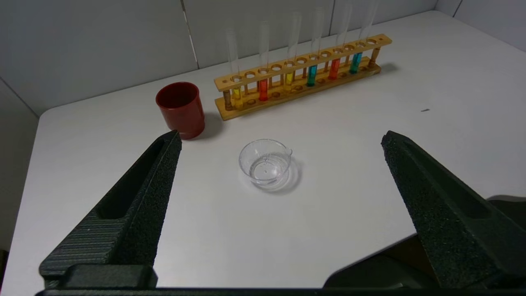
Is the dark red cup too wide to be grasped by fingers that can open only to 3 cm? Write 1 for yes and 0 for no.
1
Which horizontal direction in the frame leads the dark red cup to the tube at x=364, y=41?
Right
The dark red cup stays where it is. Does the tube need to move up or down in the image to get there?
Down
